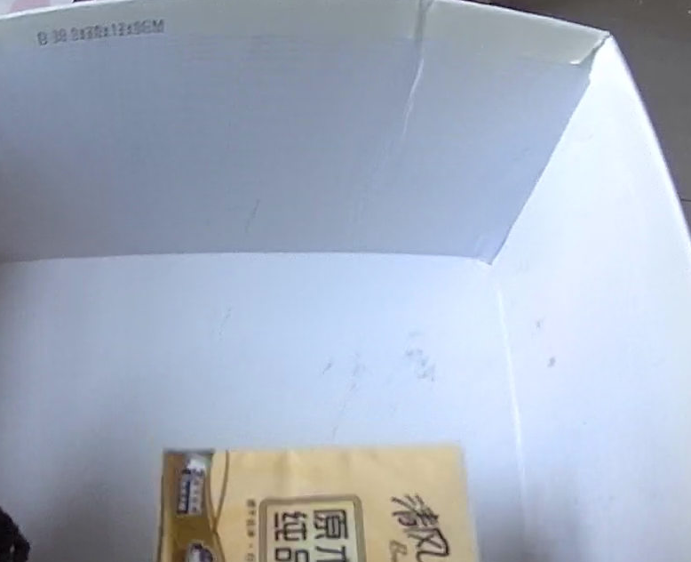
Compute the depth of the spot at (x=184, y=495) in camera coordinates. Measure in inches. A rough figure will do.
Roughly 4 in from the viewpoint.
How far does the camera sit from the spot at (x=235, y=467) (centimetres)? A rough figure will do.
That's 11 cm.
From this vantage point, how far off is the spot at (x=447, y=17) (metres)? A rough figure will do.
Roughly 0.15 m from the viewpoint.
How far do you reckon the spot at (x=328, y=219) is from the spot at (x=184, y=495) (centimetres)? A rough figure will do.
It comes to 12 cm.
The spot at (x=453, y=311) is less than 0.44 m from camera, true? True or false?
True
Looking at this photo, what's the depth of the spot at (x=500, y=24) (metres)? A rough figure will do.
Close to 0.15 m.
